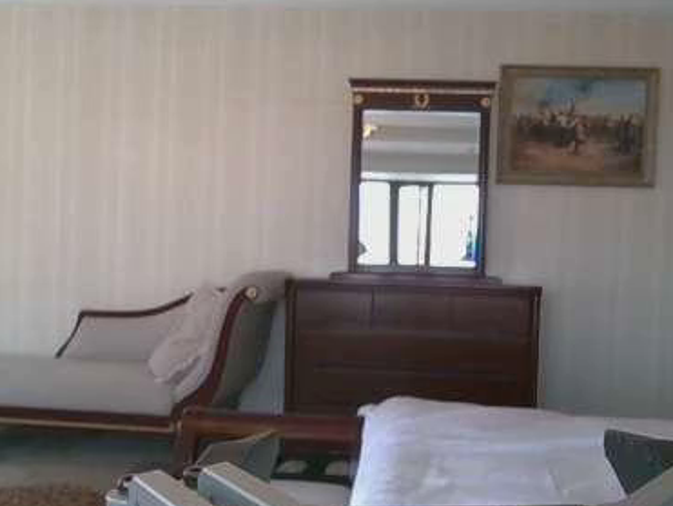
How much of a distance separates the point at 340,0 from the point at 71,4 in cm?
144.5

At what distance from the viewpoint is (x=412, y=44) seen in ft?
12.277

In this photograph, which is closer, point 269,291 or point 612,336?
point 269,291

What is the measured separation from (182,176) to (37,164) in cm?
80.3

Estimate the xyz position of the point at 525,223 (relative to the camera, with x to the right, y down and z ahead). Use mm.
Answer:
(981, -149, 3645)

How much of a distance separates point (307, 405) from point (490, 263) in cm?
119.3

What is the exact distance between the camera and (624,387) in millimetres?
3553

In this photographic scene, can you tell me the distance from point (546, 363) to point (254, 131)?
195.8 centimetres

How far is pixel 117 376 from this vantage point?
10.922ft

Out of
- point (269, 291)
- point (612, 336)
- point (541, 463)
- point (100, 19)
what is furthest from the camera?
point (100, 19)

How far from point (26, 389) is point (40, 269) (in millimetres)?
968

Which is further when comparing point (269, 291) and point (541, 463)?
point (269, 291)

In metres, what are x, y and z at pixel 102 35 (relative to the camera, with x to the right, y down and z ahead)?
(-1.237, -1.157, 3.981)

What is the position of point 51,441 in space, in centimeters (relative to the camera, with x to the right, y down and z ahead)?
(-140.6, 94.1, 364.7)

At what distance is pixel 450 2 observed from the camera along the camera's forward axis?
3.715 metres

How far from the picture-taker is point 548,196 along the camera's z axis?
362.9 centimetres

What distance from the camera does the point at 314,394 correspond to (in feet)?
10.845

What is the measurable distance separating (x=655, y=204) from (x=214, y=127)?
233.7cm

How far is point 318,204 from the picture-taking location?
12.477 ft

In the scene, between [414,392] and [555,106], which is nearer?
[414,392]

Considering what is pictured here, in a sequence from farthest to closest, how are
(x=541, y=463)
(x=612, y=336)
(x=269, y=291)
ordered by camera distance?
(x=612, y=336) → (x=269, y=291) → (x=541, y=463)

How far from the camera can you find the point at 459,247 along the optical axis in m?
3.666

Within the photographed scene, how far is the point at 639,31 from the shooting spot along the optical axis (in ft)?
11.716
